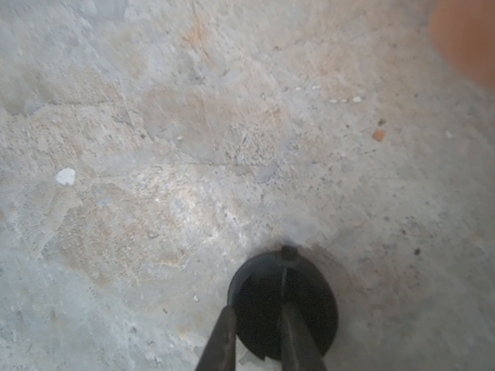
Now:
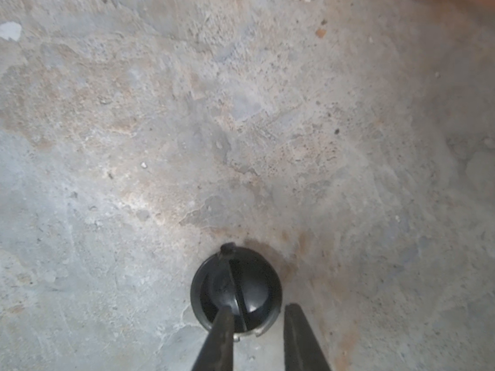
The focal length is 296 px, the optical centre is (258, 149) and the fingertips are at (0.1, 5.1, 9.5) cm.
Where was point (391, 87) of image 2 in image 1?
[487, 190]
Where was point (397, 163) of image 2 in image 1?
out of view
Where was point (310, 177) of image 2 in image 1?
[388, 309]
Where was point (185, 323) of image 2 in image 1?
out of view
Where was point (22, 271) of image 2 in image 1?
out of view
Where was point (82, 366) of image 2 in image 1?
out of view
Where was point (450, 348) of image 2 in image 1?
out of view
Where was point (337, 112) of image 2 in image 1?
[414, 228]
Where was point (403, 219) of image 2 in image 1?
out of view
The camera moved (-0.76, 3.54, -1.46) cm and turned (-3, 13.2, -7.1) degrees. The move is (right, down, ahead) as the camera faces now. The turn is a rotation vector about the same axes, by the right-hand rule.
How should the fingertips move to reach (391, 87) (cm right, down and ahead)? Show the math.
Match in image 1: (487, 190)
Lens distortion: small
With the camera's turn undone = (487, 190) rotated by (3, -13.2, 7.1) degrees = (387, 190)
Parallax in y = 190 - 87 = 103 px
Pixels from centre = 190 - 149 = 41 px
Depth = (focal length * move down - pixels from centre * move ahead) / parallax = (296 * 3.54 - 41 * (-1.46)) / 103 = (1047.84 - (-59.86)) / 103 = 1107.7 / 103 = 10.8 cm
Right of the camera: about 4.9 cm
Down from the camera: about -2.1 cm
From the fingertips = (right, down, depth) - fingertips = (4.9, -2.1, 10.8) - (0.1, 5.1, 9.5) = (4.8, -7.2, 1.3) cm
Between the fingers? no
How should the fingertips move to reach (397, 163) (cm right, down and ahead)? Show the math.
Match in image 1: out of view, so can't triangulate
Depth: about 11.6 cm
Right of the camera = (x - centre x) * depth / focal length = (397 - 258) * 11.6 / 296 = 5.4 cm
Down from the camera = (y - centre y) * depth / focal length = (163 - 149) * 11.6 / 296 = 0.5 cm
From the fingertips = (right, down, depth) - fingertips = (5.4, 0.5, 11.6) - (0.1, 5.1, 9.5) = (5.3, -4.6, 2.1) cm
Between the fingers? no
